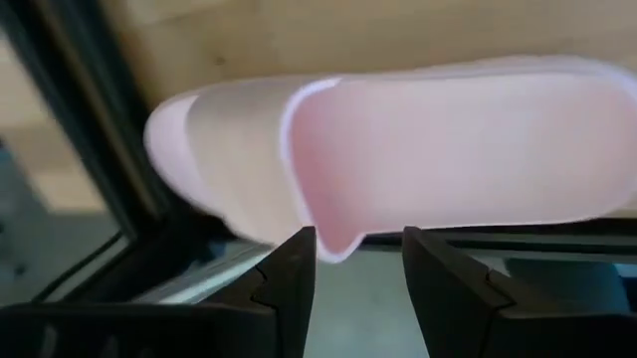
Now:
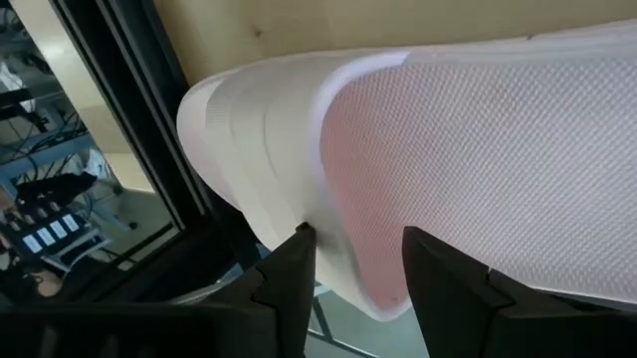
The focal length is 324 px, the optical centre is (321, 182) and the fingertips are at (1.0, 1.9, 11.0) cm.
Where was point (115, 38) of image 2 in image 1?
[75, 63]
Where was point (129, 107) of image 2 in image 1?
[87, 125]
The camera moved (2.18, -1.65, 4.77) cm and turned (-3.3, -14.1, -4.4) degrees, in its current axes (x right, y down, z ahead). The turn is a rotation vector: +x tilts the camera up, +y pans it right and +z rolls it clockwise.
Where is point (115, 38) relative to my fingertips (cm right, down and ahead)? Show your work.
Match in image 1: (75, 63)
Lens distortion: small
With the camera's turn undone = (75, 63) rotated by (3.3, 14.1, 4.4) degrees = (188, 45)
Parallax in x = 188 - 115 = 73 px
Pixels from centre = 188 - 321 = -133 px
Depth = (focal length × move right - pixels from centre × move ahead) / parallax = (324 × 2.18 - (-133) × 4.77) / 73 = (706.32 - (-634.41)) / 73 = 1340.73 / 73 = 18.4 cm
Right of the camera ≈ -11.9 cm
Down from the camera ≈ -8.3 cm
From the fingertips = (right, down, depth) - fingertips = (-11.9, -8.3, 18.4) - (1.0, 1.9, 11.0) = (-12.9, -10.2, 7.4) cm
Between the fingers? no
